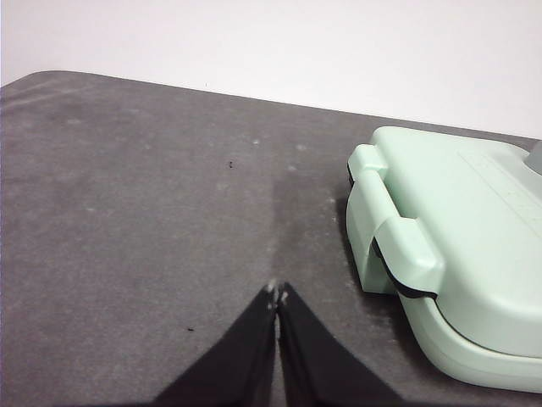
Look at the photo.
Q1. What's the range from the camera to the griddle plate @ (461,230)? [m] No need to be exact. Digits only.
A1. 0.24

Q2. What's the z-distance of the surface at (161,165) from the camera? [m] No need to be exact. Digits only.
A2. 0.43

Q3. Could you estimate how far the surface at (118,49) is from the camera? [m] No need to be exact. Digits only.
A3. 0.65

